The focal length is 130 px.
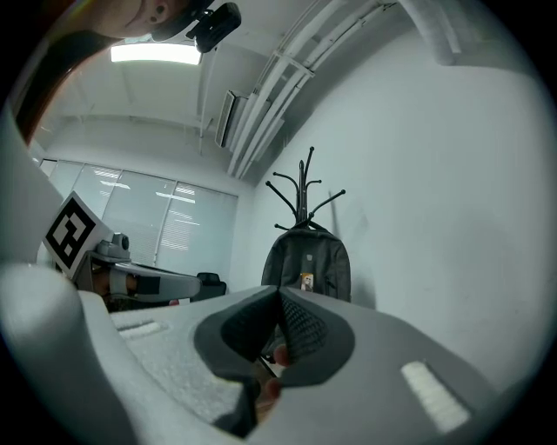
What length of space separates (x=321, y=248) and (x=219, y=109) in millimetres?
2802

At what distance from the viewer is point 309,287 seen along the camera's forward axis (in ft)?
1.287

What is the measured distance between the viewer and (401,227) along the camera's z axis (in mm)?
413

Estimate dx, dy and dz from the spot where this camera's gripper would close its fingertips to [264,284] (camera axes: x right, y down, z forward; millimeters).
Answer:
(-41, 146, 278)

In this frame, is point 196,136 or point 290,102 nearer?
point 290,102

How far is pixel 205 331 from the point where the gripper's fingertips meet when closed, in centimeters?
6.9

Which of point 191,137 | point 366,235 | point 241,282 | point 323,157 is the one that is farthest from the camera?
point 191,137

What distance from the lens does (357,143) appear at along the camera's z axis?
67.0cm

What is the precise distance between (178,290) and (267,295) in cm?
10.8

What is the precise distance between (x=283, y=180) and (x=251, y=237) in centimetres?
102.6

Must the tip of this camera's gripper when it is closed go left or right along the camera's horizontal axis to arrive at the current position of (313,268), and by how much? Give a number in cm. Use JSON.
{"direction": "right", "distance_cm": 12.8}

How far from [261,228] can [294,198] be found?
0.749m

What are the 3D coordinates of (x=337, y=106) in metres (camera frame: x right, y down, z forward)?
(0.503, -1.002, 0.872)

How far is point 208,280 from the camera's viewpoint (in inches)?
60.43

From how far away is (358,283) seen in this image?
0.521 meters

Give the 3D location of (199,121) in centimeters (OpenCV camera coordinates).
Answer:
(-153.3, -192.5, 192.8)

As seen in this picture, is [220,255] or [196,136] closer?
[220,255]

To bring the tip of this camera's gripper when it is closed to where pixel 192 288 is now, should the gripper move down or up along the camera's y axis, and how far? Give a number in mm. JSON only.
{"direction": "down", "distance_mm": 27}

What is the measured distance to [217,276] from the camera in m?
1.617

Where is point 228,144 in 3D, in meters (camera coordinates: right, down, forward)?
(-0.829, -1.244, 1.877)

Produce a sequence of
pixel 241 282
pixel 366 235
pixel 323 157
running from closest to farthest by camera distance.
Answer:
pixel 366 235, pixel 323 157, pixel 241 282

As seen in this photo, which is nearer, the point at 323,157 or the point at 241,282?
the point at 323,157

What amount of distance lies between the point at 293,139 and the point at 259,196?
1.063 m

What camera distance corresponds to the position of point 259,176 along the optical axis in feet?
8.214

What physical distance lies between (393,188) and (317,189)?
1.743 ft

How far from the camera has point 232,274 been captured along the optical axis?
1.844m

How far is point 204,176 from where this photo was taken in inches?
82.75
